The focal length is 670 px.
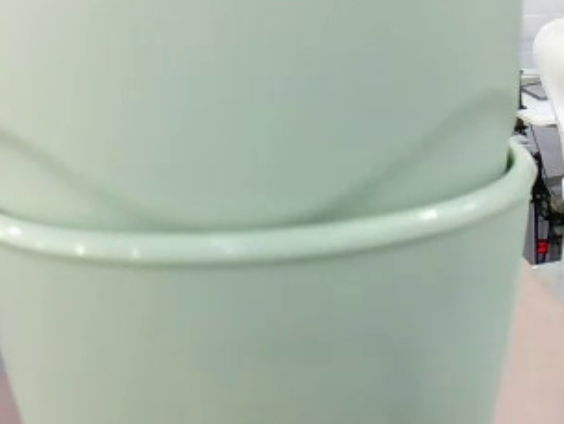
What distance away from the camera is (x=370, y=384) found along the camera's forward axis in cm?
7.0

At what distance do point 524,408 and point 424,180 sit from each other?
0.49 m

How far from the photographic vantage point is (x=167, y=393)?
6.9 cm

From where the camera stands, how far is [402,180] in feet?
0.22

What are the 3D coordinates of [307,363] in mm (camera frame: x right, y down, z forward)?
(3, 15, 67)

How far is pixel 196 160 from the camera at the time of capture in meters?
0.06

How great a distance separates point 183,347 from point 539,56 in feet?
3.06

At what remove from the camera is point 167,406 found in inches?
2.73

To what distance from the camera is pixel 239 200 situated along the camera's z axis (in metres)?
0.06

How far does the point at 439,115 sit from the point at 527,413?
1.597 feet

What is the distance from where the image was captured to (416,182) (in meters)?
0.07

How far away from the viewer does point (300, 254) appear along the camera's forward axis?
0.206 feet

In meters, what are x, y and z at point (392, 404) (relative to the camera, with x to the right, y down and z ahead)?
(0.013, 0.021, 0.073)

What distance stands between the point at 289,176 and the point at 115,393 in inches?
1.20

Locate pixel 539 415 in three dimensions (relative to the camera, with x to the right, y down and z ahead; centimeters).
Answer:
(20.2, 15.5, 48.0)

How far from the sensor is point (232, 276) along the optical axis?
6.3cm

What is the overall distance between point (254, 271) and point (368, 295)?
0.47 inches
